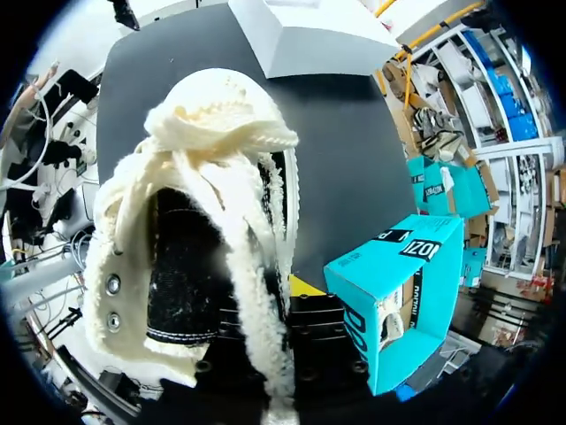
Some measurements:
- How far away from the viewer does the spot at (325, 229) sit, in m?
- 0.34 metres.
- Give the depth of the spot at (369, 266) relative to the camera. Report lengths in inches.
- 11 inches.
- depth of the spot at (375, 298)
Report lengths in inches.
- 8 inches.
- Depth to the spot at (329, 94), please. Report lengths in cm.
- 34 centimetres.
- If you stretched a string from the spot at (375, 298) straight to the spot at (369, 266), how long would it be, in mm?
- 85 millimetres.
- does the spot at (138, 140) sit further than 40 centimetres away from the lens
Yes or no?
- No.
